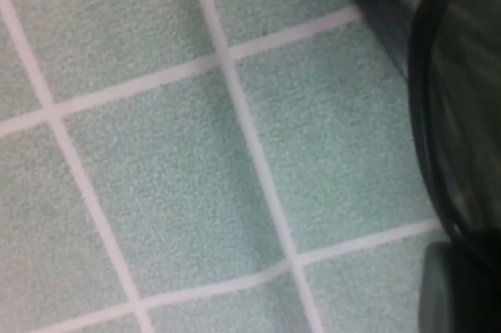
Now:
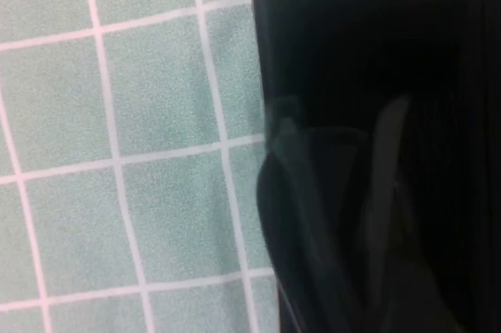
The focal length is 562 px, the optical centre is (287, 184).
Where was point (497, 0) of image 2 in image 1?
out of view
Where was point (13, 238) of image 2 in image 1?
out of view
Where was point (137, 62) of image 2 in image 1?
out of view
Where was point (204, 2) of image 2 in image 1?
out of view
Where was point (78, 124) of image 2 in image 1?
out of view
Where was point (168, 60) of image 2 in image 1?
out of view
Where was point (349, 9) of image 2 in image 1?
out of view
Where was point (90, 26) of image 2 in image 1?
out of view
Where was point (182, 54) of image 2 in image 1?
out of view
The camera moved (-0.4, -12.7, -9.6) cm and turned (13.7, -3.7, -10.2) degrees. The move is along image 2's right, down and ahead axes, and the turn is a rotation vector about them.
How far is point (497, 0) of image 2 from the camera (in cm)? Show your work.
Same point in image 1: out of view, so can't triangulate
Depth by eye ≈ 15.6 cm
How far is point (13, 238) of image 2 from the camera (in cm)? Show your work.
Same point in image 1: out of view, so can't triangulate
Depth by eye ≈ 22.5 cm
